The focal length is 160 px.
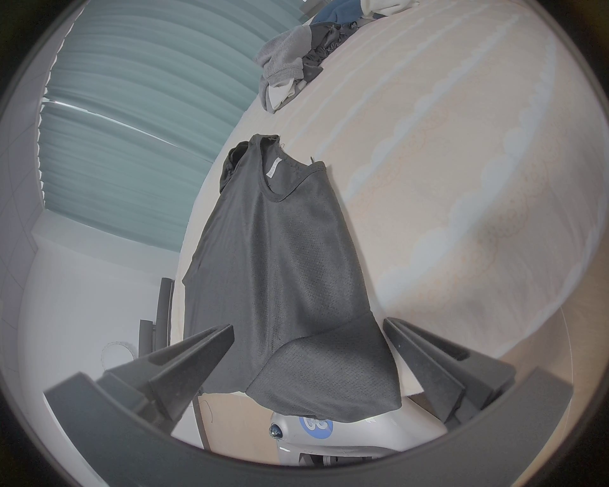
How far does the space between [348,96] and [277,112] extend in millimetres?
252

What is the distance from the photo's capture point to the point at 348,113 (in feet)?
0.497

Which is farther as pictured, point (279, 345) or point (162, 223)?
point (162, 223)

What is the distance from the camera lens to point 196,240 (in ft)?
1.937

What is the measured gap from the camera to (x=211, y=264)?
32.9 cm

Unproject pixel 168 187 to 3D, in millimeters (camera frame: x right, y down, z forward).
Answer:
(-1533, -636, 1467)

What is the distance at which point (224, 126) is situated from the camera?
4.015 ft

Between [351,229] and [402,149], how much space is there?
0.232ft

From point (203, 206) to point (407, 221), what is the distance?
2.713 feet

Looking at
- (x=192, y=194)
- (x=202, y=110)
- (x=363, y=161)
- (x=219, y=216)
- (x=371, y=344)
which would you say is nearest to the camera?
(x=371, y=344)

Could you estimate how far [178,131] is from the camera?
3.582 ft

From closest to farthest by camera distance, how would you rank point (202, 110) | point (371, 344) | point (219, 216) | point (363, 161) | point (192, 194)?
point (371, 344) → point (363, 161) → point (219, 216) → point (202, 110) → point (192, 194)

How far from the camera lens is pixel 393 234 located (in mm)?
93

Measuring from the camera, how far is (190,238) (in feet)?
2.528

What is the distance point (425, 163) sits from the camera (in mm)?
84

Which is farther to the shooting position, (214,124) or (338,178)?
(214,124)

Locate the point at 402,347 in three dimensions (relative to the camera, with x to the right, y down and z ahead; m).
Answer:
(0.047, 0.049, 0.063)

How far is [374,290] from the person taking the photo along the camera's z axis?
9.3 centimetres

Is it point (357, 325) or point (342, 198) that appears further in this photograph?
point (342, 198)

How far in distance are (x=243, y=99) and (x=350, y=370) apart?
177.1cm

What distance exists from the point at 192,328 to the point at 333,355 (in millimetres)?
434

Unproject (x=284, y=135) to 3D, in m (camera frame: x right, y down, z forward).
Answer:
(-0.034, -0.187, 0.251)

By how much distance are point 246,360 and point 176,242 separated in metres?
2.704
